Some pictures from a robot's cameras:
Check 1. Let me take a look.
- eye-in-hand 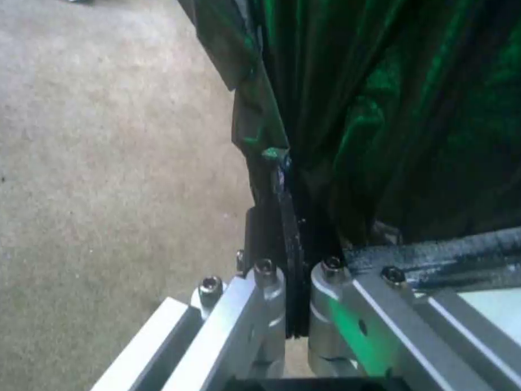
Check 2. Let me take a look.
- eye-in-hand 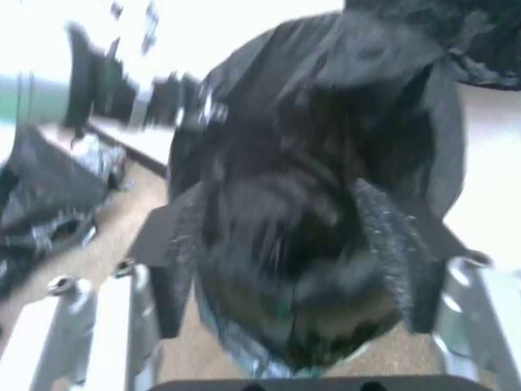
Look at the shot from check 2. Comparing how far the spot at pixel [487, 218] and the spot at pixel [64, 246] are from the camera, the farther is the spot at pixel [64, 246].
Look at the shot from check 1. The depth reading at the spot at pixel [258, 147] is five inches.
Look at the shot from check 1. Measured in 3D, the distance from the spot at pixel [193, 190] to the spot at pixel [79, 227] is seven inches.
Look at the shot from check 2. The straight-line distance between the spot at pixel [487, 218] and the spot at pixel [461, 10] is eleven inches.
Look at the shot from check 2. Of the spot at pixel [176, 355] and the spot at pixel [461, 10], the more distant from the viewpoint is the spot at pixel [176, 355].
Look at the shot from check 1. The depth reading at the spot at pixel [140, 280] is fifteen inches.
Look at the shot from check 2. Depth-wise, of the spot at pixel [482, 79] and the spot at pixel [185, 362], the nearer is the spot at pixel [482, 79].
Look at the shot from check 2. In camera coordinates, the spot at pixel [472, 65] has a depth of fifteen inches.
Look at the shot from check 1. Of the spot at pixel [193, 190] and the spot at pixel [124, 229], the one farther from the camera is the spot at pixel [193, 190].
